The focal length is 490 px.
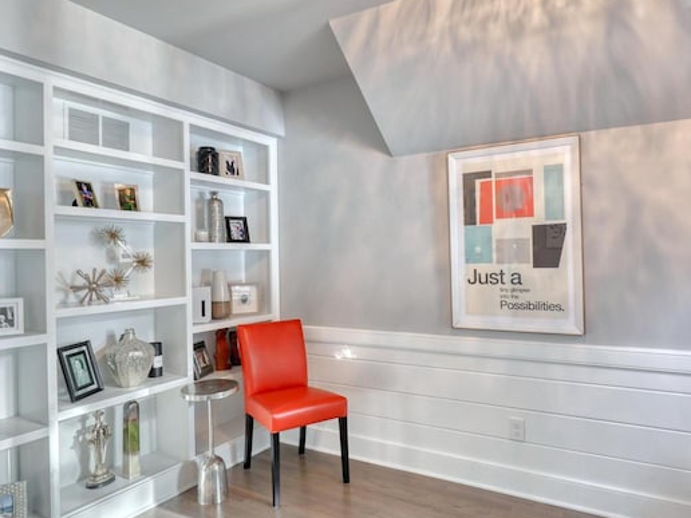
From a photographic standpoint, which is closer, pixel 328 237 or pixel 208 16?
pixel 208 16

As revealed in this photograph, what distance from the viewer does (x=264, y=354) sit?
9.79ft

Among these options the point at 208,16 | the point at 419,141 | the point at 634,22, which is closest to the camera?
the point at 634,22

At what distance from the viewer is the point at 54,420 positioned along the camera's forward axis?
224 centimetres

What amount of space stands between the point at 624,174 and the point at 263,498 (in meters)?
2.54

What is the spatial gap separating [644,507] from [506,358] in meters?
0.92

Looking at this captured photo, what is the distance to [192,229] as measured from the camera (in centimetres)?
321

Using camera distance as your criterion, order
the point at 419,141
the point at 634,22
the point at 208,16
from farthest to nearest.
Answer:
the point at 419,141 > the point at 208,16 > the point at 634,22

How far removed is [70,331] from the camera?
2602 mm

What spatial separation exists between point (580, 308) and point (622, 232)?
0.43 m

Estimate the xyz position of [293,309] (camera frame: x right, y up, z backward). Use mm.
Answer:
(-377, -372, -3596)

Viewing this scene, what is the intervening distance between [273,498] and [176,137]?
83.0 inches

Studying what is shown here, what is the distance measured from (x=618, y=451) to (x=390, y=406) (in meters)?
1.27

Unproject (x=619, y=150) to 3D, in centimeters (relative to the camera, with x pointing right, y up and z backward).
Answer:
(136, 54, -241)

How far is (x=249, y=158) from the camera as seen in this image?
369 cm

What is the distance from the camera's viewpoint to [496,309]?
108 inches

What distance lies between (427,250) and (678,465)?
1.63 meters

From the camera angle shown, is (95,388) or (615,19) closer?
(615,19)

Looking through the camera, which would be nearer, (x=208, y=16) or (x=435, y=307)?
(x=208, y=16)

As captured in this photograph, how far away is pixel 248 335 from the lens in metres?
2.95

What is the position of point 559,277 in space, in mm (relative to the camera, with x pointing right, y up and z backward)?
(1121, -98, -2555)

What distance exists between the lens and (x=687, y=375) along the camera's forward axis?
227 centimetres

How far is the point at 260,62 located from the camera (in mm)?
3033
